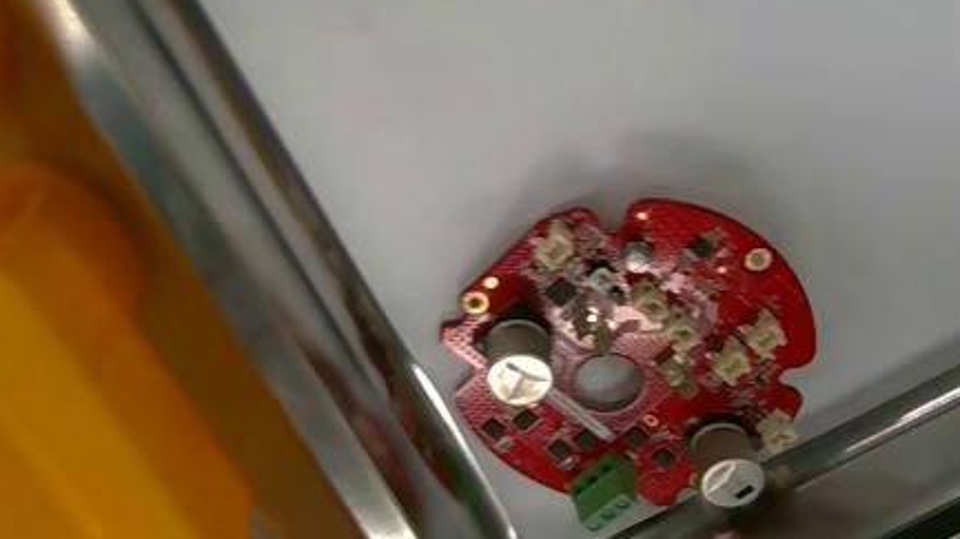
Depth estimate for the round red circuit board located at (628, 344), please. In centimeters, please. approx. 21.7 cm
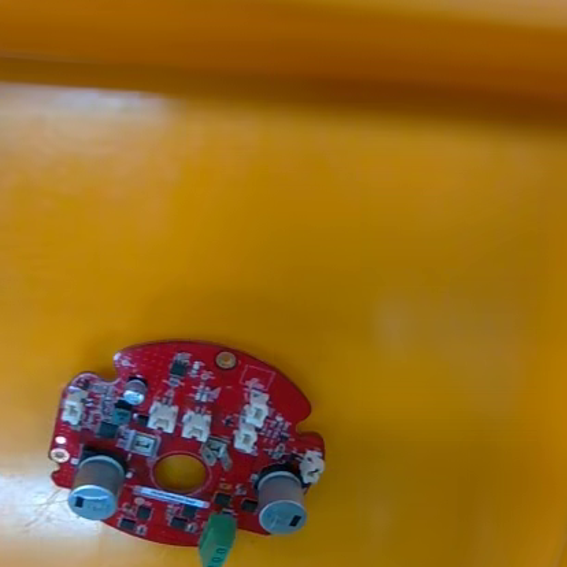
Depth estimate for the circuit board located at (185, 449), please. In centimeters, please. approx. 18.4 cm
